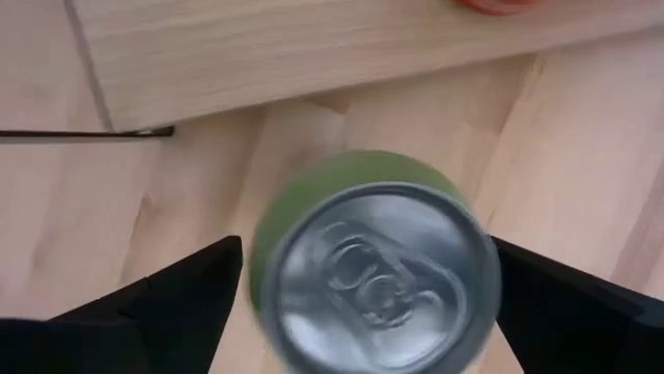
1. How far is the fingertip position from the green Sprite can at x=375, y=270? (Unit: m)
0.034
